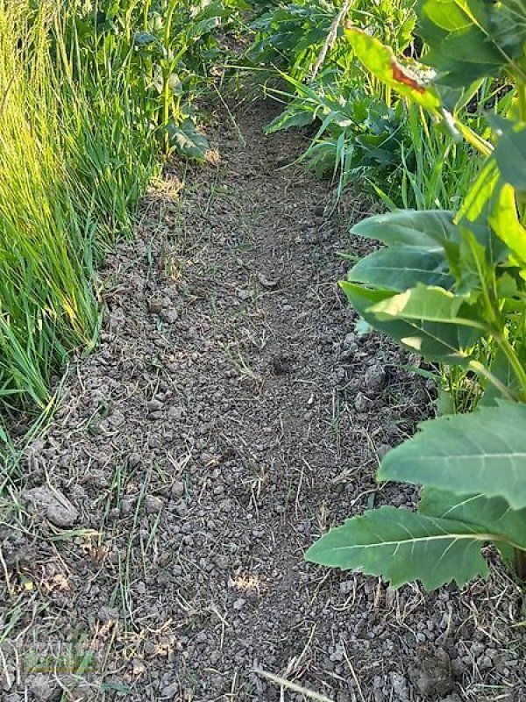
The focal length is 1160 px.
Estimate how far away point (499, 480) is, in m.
0.967
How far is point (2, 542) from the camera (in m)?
1.419
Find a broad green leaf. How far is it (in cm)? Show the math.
Pixel: (403, 547)
Edge pixels: (316, 542), (480, 555)
Apparent size = sqrt((480 - 316)^2 + (555 - 542)^2) = 165 px
Real size: about 17.3 cm
Distance from the camera = focal length * real size / apparent size = 1160 * 17.3 / 165 = 121.6 cm
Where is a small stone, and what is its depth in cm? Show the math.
Pixel: (52, 505)
Edge pixels: (25, 491), (76, 519)
Apparent size = sqrt((76 - 25)^2 + (519 - 491)^2) = 58 px
Real size: about 7.4 cm
Distance from the camera = focal length * real size / apparent size = 1160 * 7.4 / 58 = 148.0 cm
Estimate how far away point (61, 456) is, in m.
1.532
